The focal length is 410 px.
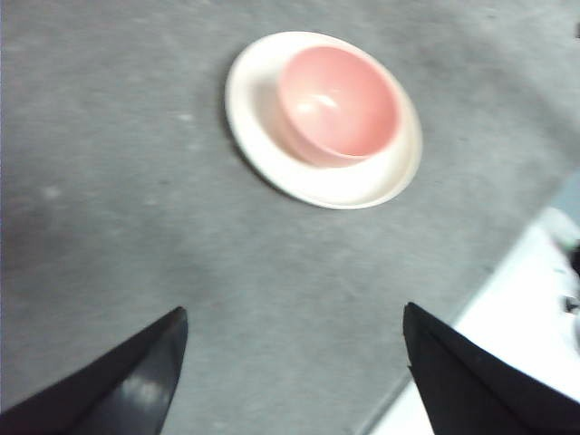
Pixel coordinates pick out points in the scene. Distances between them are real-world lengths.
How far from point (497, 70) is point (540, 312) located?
0.34 meters

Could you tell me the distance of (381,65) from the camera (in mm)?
499

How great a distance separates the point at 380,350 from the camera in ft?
1.15

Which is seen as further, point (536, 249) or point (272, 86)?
point (536, 249)

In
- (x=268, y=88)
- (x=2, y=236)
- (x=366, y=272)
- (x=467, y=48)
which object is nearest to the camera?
(x=2, y=236)

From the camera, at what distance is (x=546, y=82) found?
614mm

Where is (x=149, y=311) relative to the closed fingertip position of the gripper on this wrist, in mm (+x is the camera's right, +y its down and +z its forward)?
(-107, 38, 174)

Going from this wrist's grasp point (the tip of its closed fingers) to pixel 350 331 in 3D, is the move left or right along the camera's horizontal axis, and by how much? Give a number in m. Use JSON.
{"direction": "right", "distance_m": 0.044}

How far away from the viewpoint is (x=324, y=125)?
420 mm

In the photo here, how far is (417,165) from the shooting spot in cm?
45.3

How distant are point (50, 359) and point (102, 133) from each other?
0.18m

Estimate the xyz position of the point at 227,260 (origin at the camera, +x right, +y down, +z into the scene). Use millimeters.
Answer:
(-56, 34, 332)

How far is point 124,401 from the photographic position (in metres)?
0.09

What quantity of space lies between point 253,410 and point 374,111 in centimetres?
29.1

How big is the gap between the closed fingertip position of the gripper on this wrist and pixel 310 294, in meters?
0.23

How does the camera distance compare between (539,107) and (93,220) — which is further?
(539,107)

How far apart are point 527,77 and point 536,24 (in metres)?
0.15

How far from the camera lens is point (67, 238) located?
0.30 metres

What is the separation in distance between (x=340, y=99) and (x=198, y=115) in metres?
0.15

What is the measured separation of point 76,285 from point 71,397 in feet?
0.78

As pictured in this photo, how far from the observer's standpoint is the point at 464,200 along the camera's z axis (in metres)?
0.46

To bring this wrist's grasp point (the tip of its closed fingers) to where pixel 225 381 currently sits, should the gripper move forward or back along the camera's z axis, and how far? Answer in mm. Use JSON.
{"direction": "forward", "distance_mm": 174}

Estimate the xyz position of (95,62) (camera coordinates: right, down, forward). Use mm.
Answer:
(-176, -137, 362)

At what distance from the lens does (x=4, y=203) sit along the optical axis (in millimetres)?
292

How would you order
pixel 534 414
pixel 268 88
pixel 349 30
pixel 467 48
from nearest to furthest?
pixel 534 414 → pixel 268 88 → pixel 349 30 → pixel 467 48

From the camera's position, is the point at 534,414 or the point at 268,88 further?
the point at 268,88

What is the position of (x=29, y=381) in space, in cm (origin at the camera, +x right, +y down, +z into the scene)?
(-16.6, 10.2, 25.6)
